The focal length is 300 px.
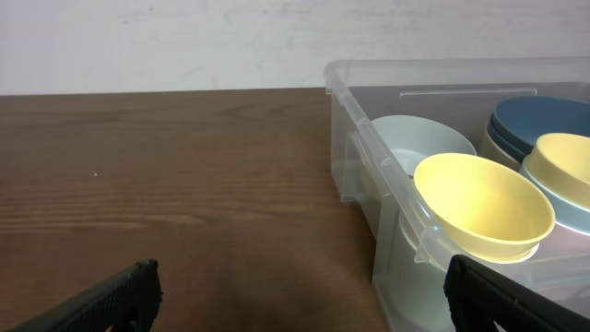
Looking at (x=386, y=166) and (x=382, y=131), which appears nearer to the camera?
(x=386, y=166)

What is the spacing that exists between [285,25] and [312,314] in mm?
478

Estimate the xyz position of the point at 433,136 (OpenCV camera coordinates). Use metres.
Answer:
(0.164, -0.037, 0.358)

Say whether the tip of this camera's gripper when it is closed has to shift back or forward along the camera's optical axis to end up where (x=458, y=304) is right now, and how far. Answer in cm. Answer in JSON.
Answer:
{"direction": "back", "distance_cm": 2.0}

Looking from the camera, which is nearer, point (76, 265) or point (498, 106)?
point (76, 265)

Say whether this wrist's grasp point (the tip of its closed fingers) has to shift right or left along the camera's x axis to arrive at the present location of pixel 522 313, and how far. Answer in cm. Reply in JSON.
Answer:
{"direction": "right", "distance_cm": 4.8}

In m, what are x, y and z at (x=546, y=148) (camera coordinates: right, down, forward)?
(0.190, -0.014, 0.226)

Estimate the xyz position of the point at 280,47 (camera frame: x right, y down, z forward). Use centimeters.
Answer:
(-3.1, -22.4, 56.1)

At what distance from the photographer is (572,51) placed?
65.0cm

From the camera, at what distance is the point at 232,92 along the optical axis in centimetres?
58.6

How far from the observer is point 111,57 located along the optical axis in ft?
1.762

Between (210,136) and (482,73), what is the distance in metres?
0.383

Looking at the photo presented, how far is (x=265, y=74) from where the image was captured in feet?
1.930

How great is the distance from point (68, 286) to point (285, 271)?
0.625 feet

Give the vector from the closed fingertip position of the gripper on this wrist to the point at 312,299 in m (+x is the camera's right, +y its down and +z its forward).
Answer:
(0.014, 0.081, 0.163)

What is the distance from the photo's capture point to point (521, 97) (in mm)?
365

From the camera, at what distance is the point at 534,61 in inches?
15.02

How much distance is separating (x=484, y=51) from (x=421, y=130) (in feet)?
1.307

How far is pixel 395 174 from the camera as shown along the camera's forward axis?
0.176 meters

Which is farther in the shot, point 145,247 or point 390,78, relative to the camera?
point 390,78

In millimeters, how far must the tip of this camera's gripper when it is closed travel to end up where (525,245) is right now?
129

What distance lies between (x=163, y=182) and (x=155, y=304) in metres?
0.305

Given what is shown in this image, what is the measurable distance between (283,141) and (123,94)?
348mm

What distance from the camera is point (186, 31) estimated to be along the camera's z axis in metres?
0.526

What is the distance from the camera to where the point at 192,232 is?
0.311 meters

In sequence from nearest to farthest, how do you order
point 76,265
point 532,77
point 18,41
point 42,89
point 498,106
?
1. point 76,265
2. point 498,106
3. point 532,77
4. point 18,41
5. point 42,89

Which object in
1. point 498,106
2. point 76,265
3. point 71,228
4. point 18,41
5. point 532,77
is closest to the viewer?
point 76,265
